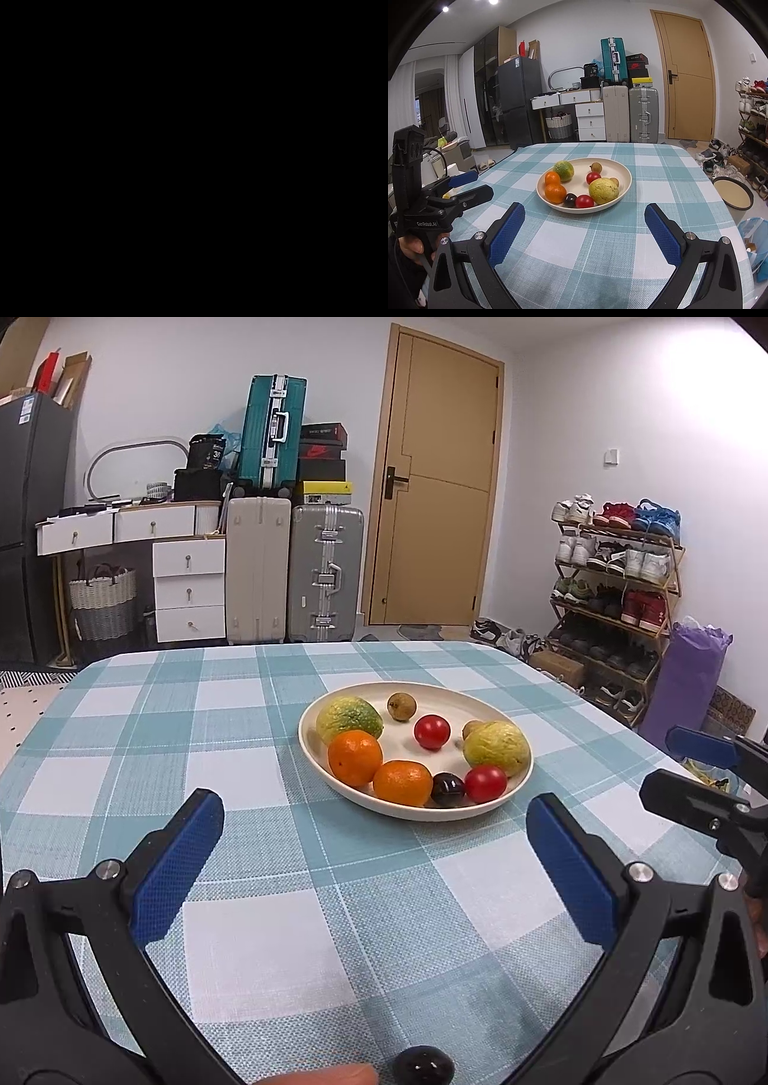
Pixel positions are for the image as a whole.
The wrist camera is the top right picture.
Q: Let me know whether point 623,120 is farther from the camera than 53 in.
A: Yes
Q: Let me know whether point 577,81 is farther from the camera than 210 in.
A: No
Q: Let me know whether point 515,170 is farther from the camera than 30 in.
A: No
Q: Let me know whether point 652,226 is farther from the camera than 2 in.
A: Yes
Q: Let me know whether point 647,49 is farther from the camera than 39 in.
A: Yes
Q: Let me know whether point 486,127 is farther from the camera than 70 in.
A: Yes
